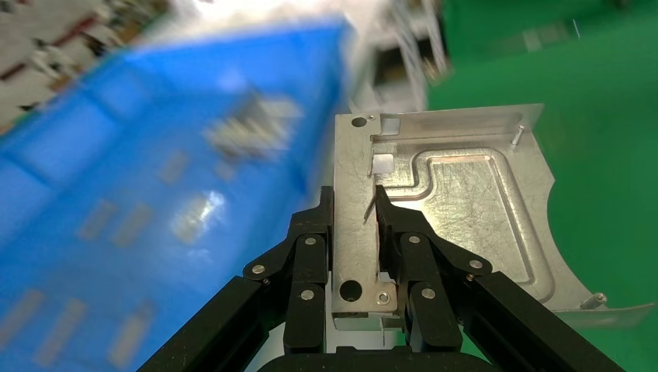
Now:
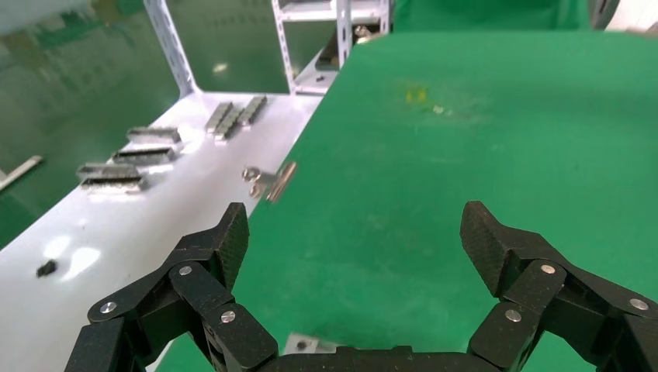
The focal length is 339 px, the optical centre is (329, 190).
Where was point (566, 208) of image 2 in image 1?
out of view
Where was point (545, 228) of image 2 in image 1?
out of view
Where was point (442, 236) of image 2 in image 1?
[605, 260]
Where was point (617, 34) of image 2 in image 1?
out of view
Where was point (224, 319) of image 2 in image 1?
on the gripper
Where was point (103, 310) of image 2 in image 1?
on the gripper
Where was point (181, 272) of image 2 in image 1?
on the gripper
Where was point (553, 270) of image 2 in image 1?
on the gripper
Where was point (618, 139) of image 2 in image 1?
out of view
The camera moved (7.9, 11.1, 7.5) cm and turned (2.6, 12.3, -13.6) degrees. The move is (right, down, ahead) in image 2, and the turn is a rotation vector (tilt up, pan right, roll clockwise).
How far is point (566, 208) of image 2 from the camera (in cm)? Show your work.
In image 1: out of view, so can't triangulate
Estimated depth ~ 36.5 cm
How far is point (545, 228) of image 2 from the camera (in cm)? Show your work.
In image 1: out of view, so can't triangulate
Estimated depth ~ 34.9 cm
